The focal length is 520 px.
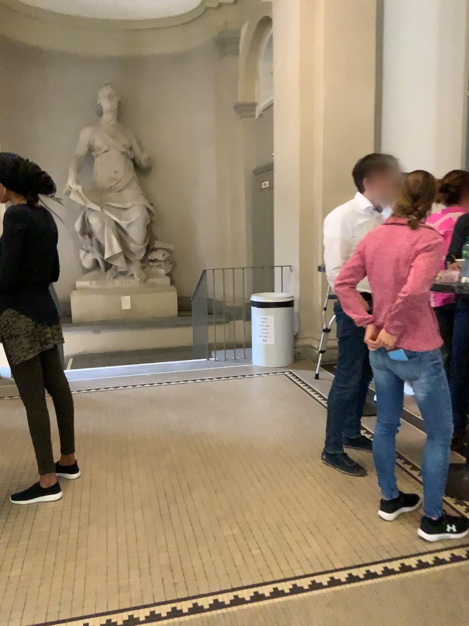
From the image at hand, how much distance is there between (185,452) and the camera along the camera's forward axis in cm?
330

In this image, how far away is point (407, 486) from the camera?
278 cm

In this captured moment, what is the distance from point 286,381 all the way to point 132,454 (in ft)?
6.00

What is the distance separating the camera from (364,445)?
10.4ft

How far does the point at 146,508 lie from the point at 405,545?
1.25 m

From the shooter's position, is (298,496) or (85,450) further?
(85,450)

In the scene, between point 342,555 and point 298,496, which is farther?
point 298,496

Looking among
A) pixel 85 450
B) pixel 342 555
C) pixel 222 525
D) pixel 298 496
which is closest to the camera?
pixel 342 555

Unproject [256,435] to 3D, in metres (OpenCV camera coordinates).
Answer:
(0.14, 0.85, 3.56)

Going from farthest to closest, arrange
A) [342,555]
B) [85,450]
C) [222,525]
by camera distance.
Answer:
[85,450] → [222,525] → [342,555]

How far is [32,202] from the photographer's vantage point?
2.59 metres

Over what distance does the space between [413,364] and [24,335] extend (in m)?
1.87

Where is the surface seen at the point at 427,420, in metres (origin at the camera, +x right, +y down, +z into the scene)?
(0.86, 0.49, 2.34)

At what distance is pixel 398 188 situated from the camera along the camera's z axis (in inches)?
91.0

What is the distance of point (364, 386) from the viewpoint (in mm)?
3010

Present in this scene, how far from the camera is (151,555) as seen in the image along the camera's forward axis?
2.27 meters

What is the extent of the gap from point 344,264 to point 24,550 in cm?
195

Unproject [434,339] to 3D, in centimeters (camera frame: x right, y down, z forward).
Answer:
(88, 13, 230)

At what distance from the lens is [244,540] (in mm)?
2361

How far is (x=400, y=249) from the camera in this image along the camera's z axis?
2.26 metres

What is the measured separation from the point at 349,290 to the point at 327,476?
115 centimetres

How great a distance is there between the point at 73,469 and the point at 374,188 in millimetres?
2148
